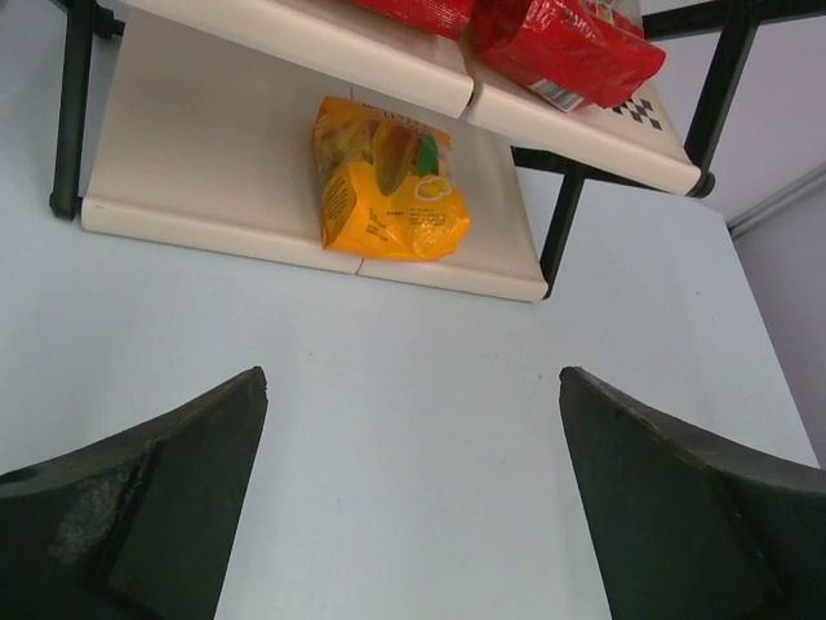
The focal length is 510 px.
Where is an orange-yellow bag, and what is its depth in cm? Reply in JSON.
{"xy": [391, 203], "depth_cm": 43.4}
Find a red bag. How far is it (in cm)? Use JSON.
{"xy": [581, 54], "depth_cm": 30.3}
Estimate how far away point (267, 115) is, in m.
0.493
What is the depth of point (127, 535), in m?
0.080
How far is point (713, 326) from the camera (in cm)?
75.2
